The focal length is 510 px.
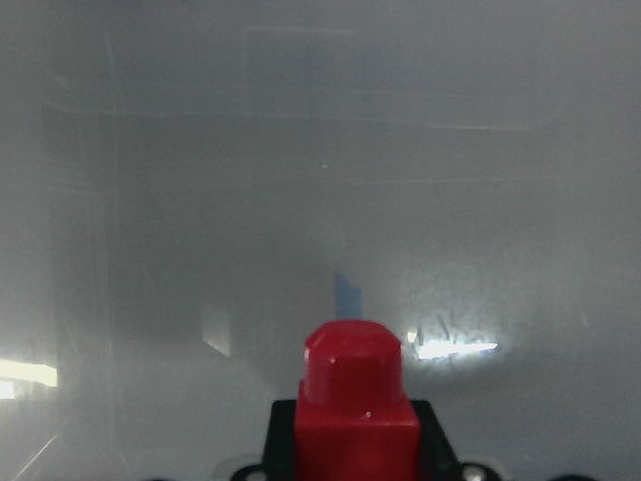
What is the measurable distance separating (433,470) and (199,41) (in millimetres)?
146

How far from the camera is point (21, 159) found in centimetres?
17.0

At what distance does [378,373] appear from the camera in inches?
5.64

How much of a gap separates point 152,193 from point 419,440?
115mm

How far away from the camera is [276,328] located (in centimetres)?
18.2

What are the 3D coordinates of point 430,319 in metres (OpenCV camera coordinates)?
(0.040, 0.028, 0.185)

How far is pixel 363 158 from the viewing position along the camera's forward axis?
0.581ft

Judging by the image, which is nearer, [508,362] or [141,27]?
[141,27]

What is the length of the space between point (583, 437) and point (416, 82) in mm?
146

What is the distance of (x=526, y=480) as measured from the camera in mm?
195

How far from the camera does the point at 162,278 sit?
17.8 cm

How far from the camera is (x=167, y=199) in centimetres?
17.5

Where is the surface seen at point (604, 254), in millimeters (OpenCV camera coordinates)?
(103, 5, 187)

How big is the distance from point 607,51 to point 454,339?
0.11 m

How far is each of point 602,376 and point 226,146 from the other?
0.529 feet

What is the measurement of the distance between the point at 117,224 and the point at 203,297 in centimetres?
3.8

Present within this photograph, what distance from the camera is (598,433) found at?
0.638ft

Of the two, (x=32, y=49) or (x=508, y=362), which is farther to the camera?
(x=508, y=362)

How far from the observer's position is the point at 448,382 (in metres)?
0.19

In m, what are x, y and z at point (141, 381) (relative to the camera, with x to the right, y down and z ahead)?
(-0.063, 0.050, 0.182)
